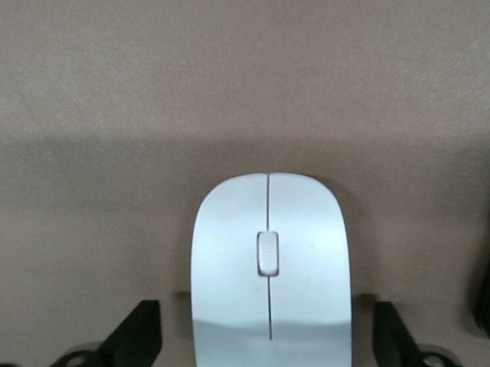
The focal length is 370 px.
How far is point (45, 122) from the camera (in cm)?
14.4
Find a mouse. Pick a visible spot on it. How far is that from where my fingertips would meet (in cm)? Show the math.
Where the fingertips would meet: pixel (267, 329), depth ~ 16.4 cm
Mouse: pixel (272, 286), depth ~ 12.7 cm
Ahead = object depth - fingertip depth = 12.7 - 16.4 = -3.7 cm
Right of the fingertips ~ 0.4 cm
Down from the fingertips ~ -2.9 cm
Total distance = sqrt(ahead**2 + right**2 + down**2) = sqrt((-3.7)**2 + 0.4**2 + (-2.9)**2) = 4.7 cm
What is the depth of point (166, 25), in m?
0.136
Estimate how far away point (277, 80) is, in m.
0.137
